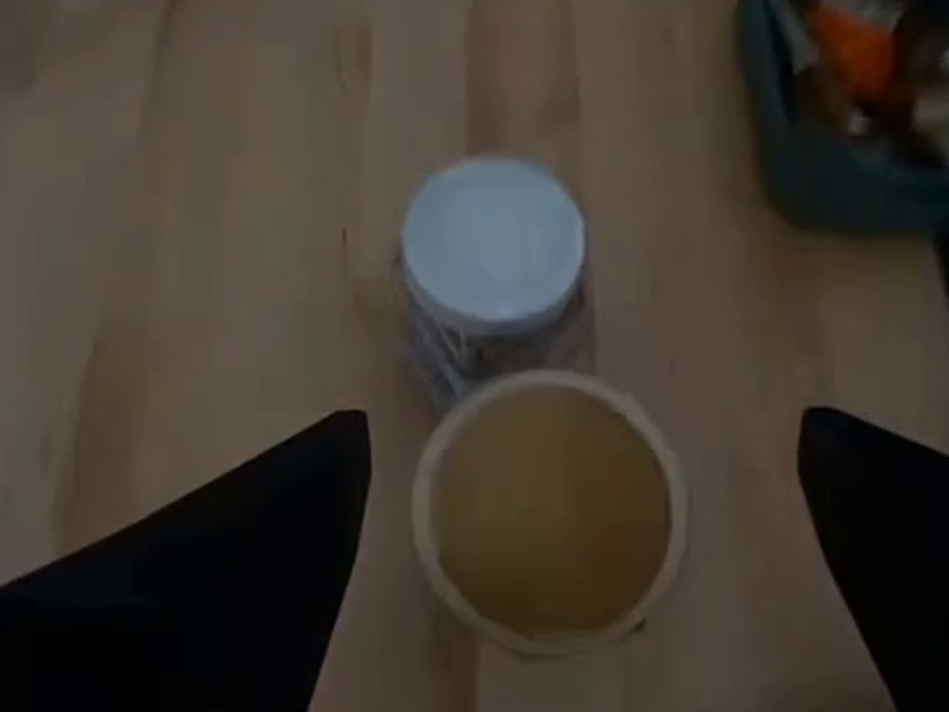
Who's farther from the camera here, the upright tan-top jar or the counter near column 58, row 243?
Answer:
Looks like the counter.
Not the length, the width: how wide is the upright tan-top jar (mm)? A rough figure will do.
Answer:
About 57 mm across.
